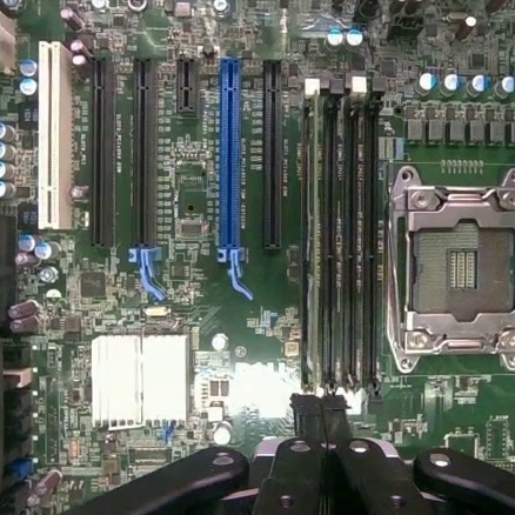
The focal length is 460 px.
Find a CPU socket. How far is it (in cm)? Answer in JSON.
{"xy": [465, 282], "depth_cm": 23.3}
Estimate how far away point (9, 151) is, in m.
0.219
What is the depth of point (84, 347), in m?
0.227
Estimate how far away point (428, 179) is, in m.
0.233
